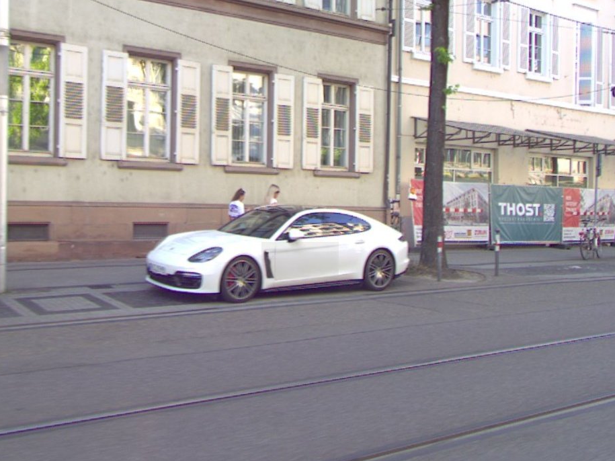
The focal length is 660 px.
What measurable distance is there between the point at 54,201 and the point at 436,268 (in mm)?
8082

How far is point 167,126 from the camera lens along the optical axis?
15.3 meters

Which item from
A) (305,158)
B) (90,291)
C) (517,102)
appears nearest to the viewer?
(90,291)

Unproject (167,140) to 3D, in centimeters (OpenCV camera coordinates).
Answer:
(-331, -204, 1527)

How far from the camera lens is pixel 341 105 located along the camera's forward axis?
62.5 ft

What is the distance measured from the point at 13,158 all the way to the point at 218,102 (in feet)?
17.2

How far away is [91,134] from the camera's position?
45.6ft

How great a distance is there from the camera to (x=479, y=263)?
52.1ft

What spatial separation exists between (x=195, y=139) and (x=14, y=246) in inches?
197

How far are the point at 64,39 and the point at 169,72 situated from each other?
2.66 m

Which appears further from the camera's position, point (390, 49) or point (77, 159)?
point (390, 49)

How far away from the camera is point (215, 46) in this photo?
15886 millimetres

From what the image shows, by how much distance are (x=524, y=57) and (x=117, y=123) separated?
51.8 feet

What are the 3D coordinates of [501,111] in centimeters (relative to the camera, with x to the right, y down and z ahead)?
(633, -384, 2346)

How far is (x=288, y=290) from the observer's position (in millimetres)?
11000

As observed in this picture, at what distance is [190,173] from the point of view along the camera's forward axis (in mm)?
15630

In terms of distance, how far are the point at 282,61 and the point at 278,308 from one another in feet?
31.9

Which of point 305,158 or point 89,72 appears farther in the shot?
point 305,158

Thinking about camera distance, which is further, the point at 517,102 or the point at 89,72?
the point at 517,102

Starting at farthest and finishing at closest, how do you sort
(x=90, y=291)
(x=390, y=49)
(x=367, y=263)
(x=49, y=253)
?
1. (x=390, y=49)
2. (x=49, y=253)
3. (x=367, y=263)
4. (x=90, y=291)

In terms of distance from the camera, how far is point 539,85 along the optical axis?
24.8 meters

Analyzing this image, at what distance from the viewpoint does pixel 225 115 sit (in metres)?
16.1

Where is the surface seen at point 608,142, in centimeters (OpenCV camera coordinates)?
(1016, -298, 2503)
